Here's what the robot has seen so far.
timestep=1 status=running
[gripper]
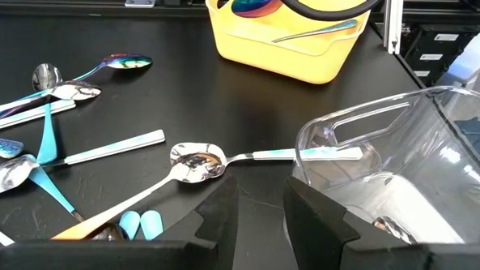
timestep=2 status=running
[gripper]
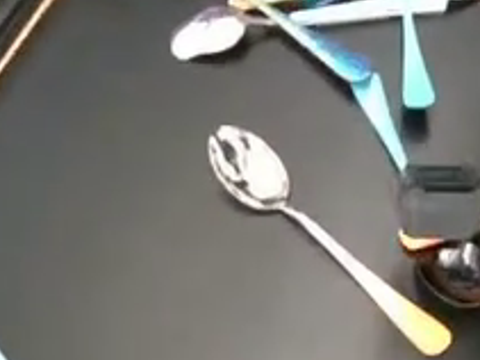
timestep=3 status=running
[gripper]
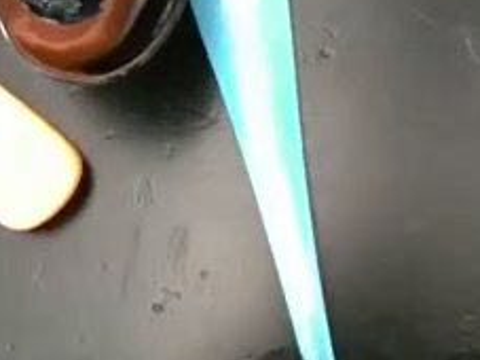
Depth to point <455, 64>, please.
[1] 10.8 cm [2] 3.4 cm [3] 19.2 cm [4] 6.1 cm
1
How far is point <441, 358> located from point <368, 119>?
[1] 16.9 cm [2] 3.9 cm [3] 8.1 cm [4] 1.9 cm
2
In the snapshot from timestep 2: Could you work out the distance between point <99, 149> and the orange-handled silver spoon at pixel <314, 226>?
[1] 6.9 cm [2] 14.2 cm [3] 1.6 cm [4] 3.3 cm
2
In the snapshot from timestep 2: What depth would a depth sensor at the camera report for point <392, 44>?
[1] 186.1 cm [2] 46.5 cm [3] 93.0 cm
2
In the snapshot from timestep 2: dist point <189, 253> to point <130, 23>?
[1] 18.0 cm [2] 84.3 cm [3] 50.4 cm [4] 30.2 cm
1
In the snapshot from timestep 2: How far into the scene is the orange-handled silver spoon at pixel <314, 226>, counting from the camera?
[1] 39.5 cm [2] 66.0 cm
1
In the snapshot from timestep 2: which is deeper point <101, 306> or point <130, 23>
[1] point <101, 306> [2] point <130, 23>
2
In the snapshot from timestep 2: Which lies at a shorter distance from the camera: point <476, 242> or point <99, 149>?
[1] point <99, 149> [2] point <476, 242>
2
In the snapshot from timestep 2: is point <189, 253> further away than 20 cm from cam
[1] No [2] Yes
2
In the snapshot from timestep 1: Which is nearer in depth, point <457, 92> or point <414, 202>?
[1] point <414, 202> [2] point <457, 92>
2
